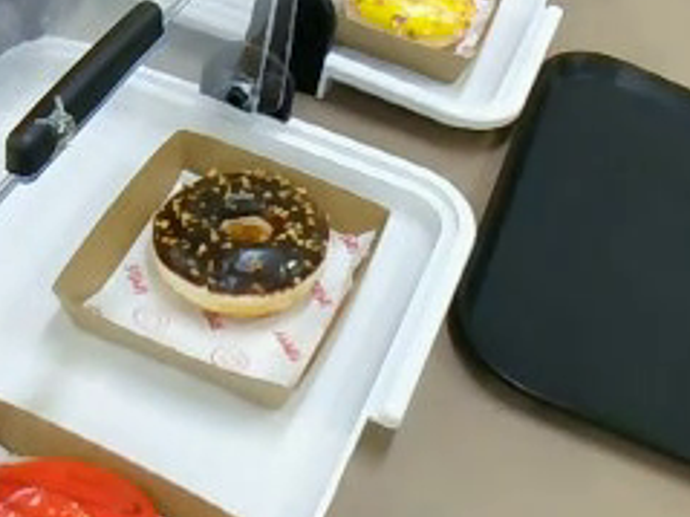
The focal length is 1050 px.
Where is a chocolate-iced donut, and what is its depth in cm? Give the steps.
Location: (241, 238)
Edge pixels: (154, 244), (327, 244)
Size in the image = 327 - 154 = 173 px
Actual size ~ 9.2 cm
Depth = focal length * actual size / size in the image = 1050 * 9.2 / 173 = 55.8 cm
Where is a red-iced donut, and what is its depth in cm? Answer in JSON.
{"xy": [67, 512], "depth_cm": 42.0}
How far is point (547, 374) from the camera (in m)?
0.55
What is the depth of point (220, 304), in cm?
52.2
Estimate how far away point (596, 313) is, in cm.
58.7
